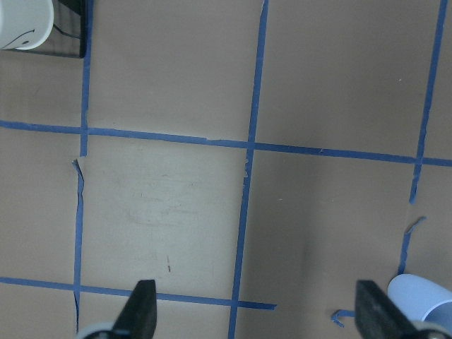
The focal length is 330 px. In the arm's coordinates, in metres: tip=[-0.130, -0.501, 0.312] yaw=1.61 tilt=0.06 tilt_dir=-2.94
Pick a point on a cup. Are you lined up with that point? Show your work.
Cup: at (421, 299)
Where the gripper would land: (240, 197)
Error right in the picture ≈ 0.220 m
Error up in the picture ≈ -0.123 m
Picture right, in the arm's axes = (cos(yaw), sin(yaw)) = (cos(1.61), sin(1.61)) = (-0.039, 0.999)
Picture up, in the arm's axes = (-sin(yaw), cos(yaw)) = (-0.999, -0.039)
Move = error right · picture right + error up · picture up = 0.220 · (-0.039, 0.999) + (-0.123) · (-0.999, -0.039) = (0.114, 0.225) m
Goal = tip + move = (-0.130, -0.501) + (0.114, 0.225) = (-0.016, -0.276) m
Distance to move = √(0.114² + 0.225²) = 0.252 m
Lined up (within 0.02 m)? 0.252 ≥ 0.02, so no
